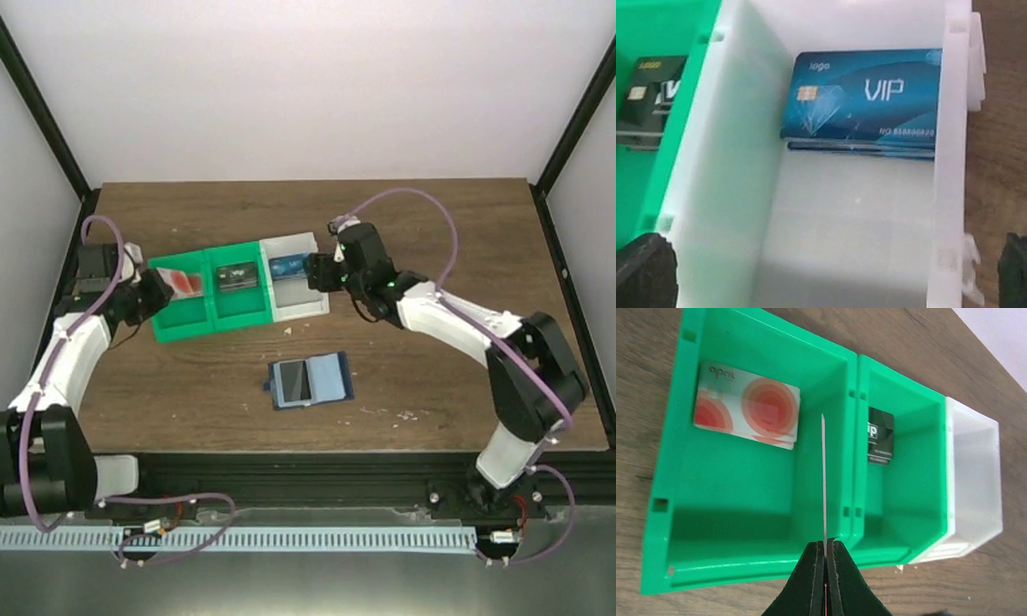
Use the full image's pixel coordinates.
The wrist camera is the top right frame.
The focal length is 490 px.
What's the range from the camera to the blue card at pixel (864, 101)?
25.8 centimeters

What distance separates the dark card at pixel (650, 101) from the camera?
30.7 centimeters

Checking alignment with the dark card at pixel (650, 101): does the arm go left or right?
Left

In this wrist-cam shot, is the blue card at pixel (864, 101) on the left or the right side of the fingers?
Right

